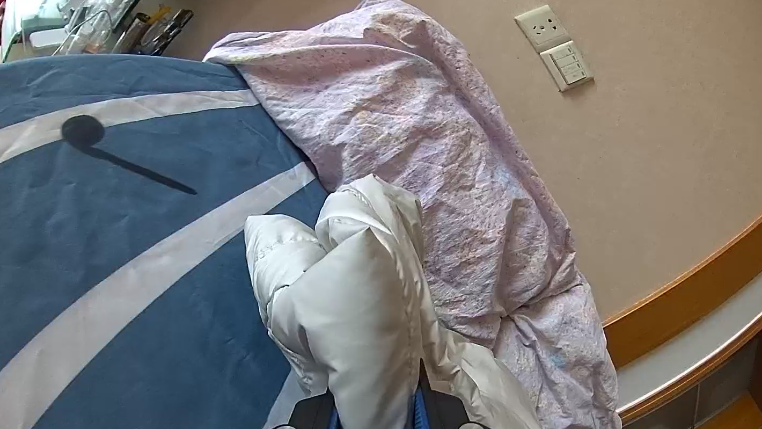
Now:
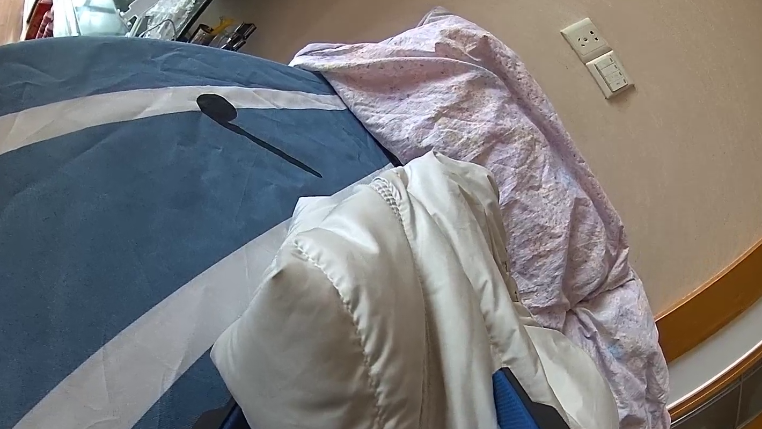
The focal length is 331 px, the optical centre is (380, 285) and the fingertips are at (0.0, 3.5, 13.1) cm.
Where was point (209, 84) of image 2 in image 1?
[82, 103]
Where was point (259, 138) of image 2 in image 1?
[125, 160]
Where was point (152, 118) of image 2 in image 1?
[9, 161]
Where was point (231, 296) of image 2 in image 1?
[63, 357]
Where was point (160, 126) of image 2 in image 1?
[16, 169]
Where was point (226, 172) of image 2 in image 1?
[74, 211]
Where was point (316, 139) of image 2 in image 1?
[203, 147]
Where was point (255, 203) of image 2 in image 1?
[99, 245]
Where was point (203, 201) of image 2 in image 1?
[44, 251]
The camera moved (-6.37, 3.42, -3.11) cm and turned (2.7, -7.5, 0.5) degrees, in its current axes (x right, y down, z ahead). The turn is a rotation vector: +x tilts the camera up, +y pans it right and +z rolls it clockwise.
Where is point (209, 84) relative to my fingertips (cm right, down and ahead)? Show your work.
Same point in image 1: (82, 103)
Lens distortion: too large to triangulate
Depth ≈ 19.9 cm
Right of the camera ≈ -13.5 cm
Down from the camera ≈ -15.8 cm
Offset = (right, down, depth) − fingertips = (-13.5, -15.8, 19.9) − (0.0, 3.5, 13.1) = (-13.5, -19.3, 6.8) cm
If I closed now, would that point be between the fingertips? no
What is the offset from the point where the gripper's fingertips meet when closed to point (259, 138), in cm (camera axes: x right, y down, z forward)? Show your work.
Same point in image 1: (125, 160)
Lens distortion: too large to triangulate
Depth ≈ 22.3 cm
Right of the camera ≈ -9.2 cm
Down from the camera ≈ -11.2 cm
Offset = (right, down, depth) − fingertips = (-9.2, -11.2, 22.3) − (0.0, 3.5, 13.1) = (-9.2, -14.7, 9.2) cm
If I closed now, would that point be between the fingertips? no
